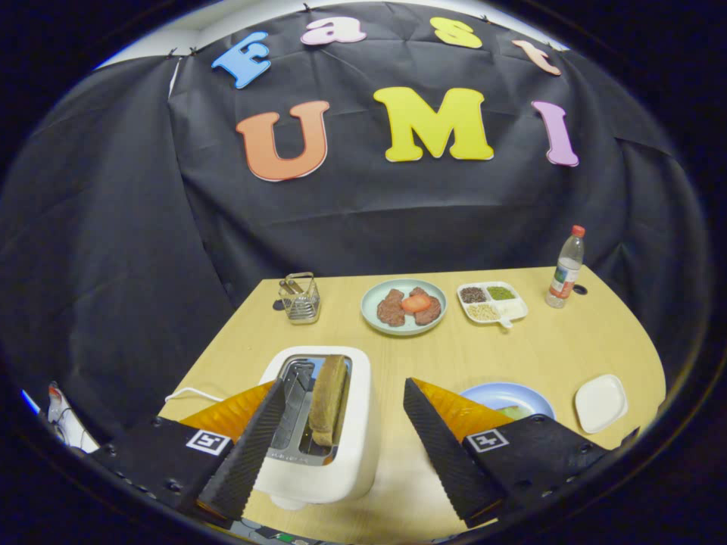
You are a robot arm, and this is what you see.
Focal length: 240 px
Tell me the distance from the camera to the spot at pixel <296, 321>.
[a] 17.5 centimeters
[b] 9.8 centimeters
[c] 55.6 centimeters
[d] 31.2 centimeters
-> c
Quick one: depth of the spot at pixel <171, 220>?
[a] 98.6 centimeters
[b] 63.8 centimeters
[c] 152.3 centimeters
-> b
how far away is the spot at pixel <325, 197> from the camera in this shot
[a] 251.9 centimeters
[b] 137.2 centimeters
[c] 74.7 centimeters
[d] 462.6 centimeters
-> c
How long would a straight line from the spot at pixel <325, 197> to the spot at pixel <413, 257> be?
[a] 70.6 centimeters
[b] 37.1 centimeters
[c] 134.4 centimeters
-> b
